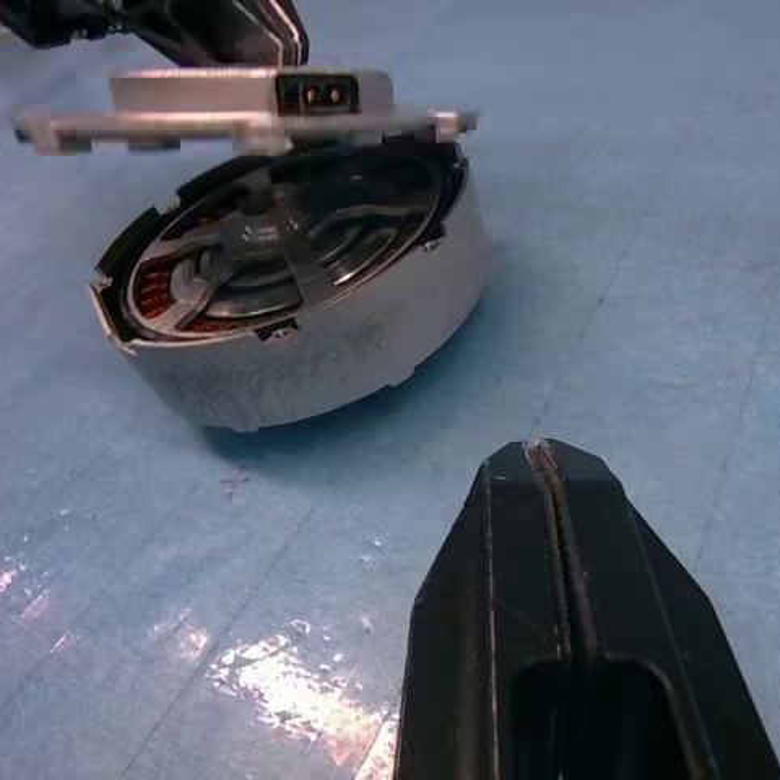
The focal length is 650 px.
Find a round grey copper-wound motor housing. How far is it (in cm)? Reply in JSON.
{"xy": [342, 325], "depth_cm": 12.6}
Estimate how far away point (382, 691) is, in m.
0.107
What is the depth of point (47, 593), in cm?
13.7
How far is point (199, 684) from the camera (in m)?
0.115
